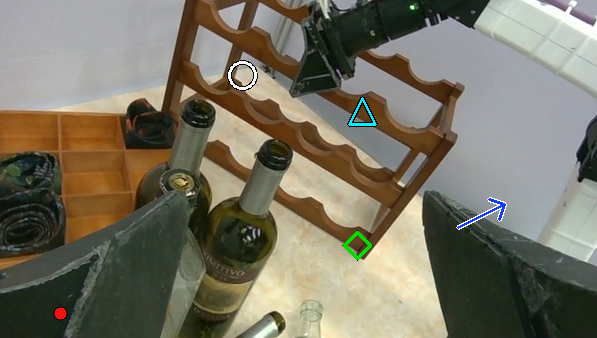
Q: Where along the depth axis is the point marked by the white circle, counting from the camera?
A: 99.6cm.
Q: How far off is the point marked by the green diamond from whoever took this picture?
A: 69.9cm.
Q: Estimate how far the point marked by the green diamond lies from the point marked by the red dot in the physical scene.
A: 64.9cm.
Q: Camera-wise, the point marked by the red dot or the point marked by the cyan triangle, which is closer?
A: The point marked by the red dot.
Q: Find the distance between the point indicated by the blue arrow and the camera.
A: 87.7cm.
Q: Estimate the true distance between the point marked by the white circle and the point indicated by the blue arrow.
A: 66.9cm.
